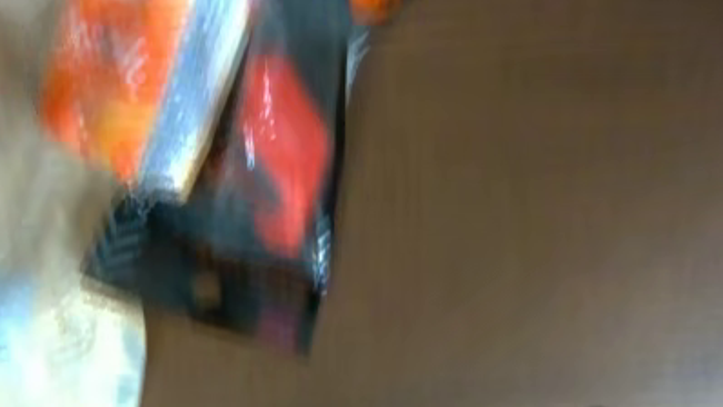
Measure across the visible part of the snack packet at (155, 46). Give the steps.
Actual size: about 5.3 cm
Opposite edges: (62, 16), (233, 72)
Size in the image = sqrt((233 - 62)^2 + (72 - 16)^2) = 180 px
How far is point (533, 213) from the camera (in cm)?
21.3
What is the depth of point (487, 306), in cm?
21.5
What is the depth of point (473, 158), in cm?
21.2
